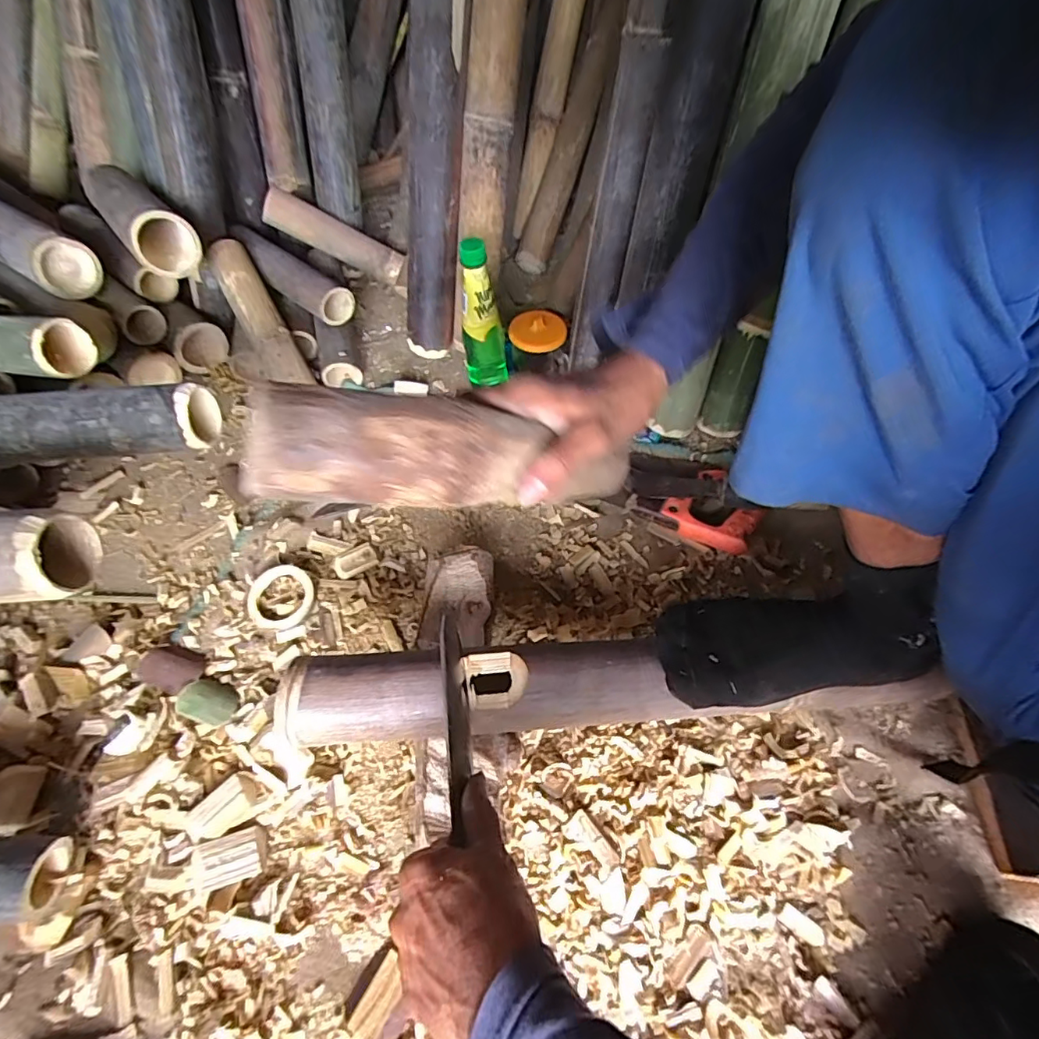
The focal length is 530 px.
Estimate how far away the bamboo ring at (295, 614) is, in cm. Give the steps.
Endpoints: (245, 598), (316, 598)
Physical span ≈ 7.8 cm
Apparent span = 316 − 245 = 71 px
Depth = focal length × physical span ÷ apparent span = 530 × 7.8 ÷ 71 = 58.2 cm
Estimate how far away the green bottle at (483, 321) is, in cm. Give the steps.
Endpoints: (470, 236), (488, 387)
Physical span ≈ 20.0 cm
Apparent span = √((488 − 470)² + (387 − 236)²) = 152 px
Depth = focal length × physical span ÷ apparent span = 530 × 20.0 ÷ 152 = 69.7 cm
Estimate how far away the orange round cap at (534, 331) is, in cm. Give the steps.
Endpoints: (507, 331), (568, 331)
Physical span ≈ 8.3 cm
Apparent span = 568 − 507 = 61 px
Depth = focal length × physical span ÷ apparent span = 530 × 8.3 ÷ 61 = 72.1 cm
